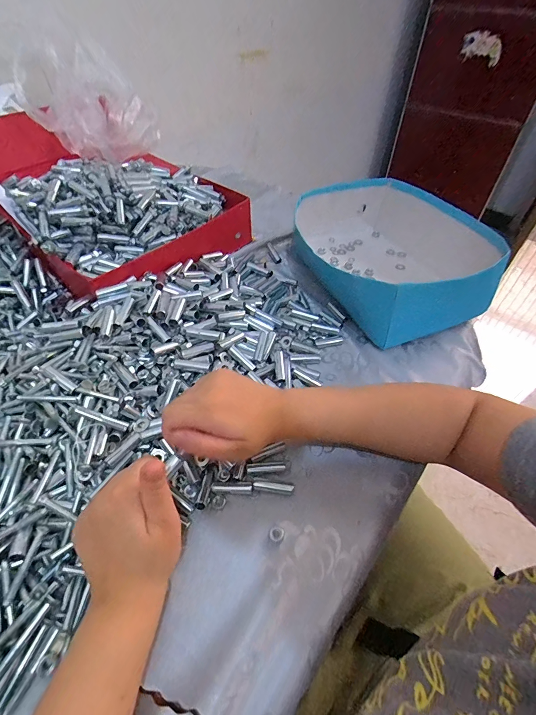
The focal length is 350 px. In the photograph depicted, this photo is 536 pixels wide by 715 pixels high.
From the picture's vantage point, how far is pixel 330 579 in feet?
0.95

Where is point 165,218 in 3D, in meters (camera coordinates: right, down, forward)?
(-0.151, -0.206, 0.511)

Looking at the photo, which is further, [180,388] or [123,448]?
[180,388]

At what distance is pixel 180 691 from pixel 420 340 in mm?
441

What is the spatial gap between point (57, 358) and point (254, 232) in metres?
0.42

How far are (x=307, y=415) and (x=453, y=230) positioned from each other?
43.4 centimetres

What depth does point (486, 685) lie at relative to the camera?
0.21m

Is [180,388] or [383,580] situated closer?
[180,388]

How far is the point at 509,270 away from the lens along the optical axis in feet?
7.68

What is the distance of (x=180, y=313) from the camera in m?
0.43

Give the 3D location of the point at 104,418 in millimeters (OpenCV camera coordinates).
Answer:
(-164, 61, 348)

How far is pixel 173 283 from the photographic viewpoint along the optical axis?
0.47m

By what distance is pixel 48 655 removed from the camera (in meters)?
0.26

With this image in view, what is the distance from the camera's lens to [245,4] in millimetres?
946

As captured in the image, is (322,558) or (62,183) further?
(62,183)

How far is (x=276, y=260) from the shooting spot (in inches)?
23.39

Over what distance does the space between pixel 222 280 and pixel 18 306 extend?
28.0 centimetres

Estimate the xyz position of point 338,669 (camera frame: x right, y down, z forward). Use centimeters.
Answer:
(8.5, 37.6, 41.7)

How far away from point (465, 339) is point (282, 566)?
37.6 centimetres

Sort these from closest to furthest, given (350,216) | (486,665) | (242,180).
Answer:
(486,665) < (350,216) < (242,180)

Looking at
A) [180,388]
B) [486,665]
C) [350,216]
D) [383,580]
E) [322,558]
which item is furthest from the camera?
[350,216]

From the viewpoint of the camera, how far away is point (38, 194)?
481 mm

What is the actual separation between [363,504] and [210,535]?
0.15 meters
